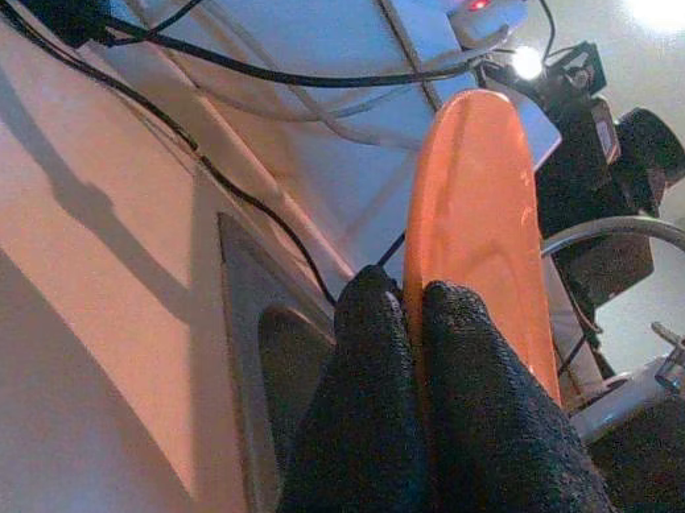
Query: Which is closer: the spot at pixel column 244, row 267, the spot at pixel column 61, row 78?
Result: the spot at pixel column 61, row 78
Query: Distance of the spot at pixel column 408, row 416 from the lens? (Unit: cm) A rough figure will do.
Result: about 6 cm
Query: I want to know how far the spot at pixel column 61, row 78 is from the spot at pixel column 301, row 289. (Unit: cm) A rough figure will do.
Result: about 24 cm
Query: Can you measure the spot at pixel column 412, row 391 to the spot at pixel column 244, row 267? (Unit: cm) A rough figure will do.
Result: about 32 cm
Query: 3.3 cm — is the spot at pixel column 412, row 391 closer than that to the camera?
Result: no
